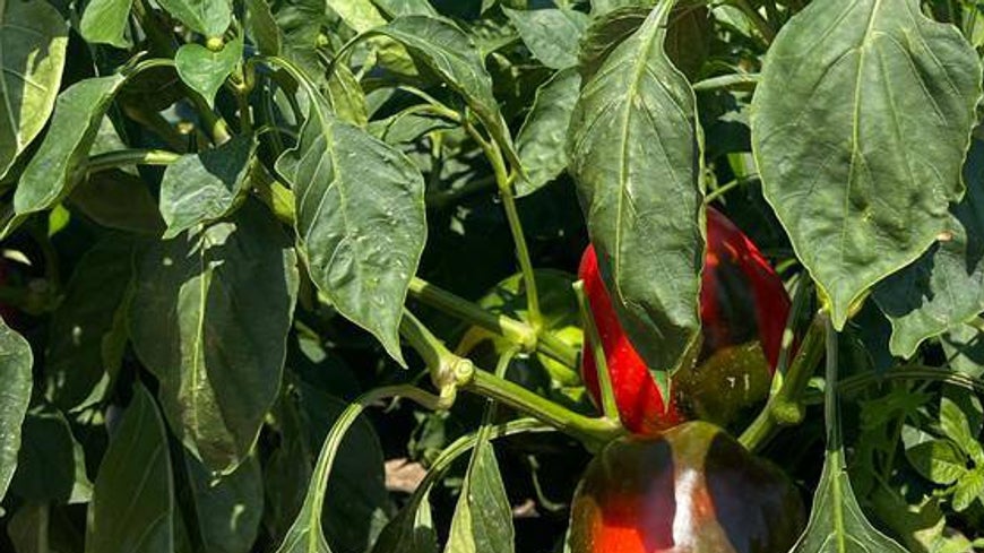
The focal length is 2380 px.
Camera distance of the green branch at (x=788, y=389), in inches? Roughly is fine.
32 in
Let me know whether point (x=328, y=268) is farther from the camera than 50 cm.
yes
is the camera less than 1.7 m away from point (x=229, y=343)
yes
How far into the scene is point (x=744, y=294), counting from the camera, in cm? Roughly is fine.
84 cm
